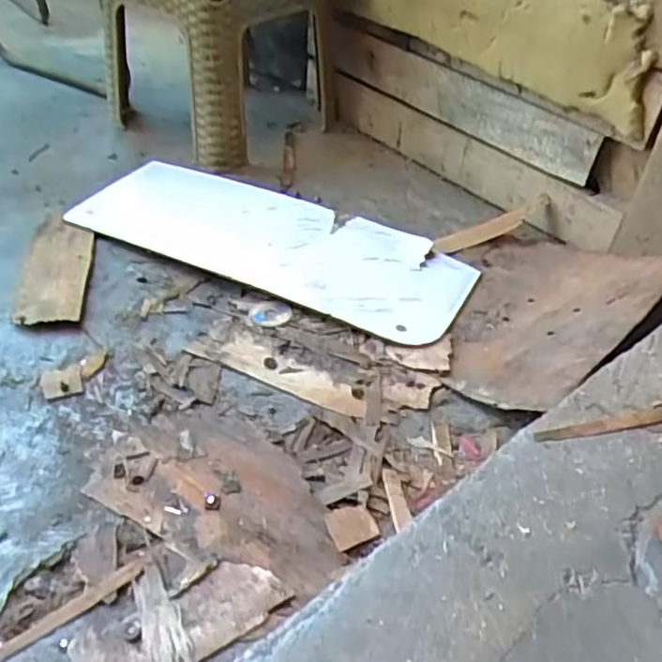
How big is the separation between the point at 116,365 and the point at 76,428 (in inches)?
3.61

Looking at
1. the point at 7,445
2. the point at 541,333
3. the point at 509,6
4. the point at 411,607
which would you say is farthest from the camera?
the point at 509,6

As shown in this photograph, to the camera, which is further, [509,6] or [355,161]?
[355,161]

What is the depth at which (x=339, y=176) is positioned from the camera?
3.560 ft

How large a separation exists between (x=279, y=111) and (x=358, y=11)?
0.23m

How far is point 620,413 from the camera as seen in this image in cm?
58.7

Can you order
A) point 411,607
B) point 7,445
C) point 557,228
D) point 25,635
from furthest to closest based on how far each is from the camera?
1. point 557,228
2. point 7,445
3. point 25,635
4. point 411,607

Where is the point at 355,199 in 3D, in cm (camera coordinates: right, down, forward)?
(3.9, -20.9, 103.8)

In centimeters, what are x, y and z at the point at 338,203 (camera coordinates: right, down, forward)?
(1.1, -20.3, 103.8)

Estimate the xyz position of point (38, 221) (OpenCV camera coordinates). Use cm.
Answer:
(-41.1, -15.4, 92.4)

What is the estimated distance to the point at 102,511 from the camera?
24.57 inches

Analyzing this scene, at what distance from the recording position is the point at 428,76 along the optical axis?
41.34 inches

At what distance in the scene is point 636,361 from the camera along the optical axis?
25.46 inches

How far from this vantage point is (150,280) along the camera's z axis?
868 mm

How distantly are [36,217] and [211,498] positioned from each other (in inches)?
21.16

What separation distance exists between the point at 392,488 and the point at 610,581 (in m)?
0.23

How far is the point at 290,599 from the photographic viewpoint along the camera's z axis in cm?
56.7

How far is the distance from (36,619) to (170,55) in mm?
1095

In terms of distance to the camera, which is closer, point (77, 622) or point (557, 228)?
point (77, 622)

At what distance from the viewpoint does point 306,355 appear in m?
0.78

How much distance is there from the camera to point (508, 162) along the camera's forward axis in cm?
101.8

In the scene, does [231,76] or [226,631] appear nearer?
[226,631]

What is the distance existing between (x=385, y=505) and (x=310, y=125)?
79.1 centimetres
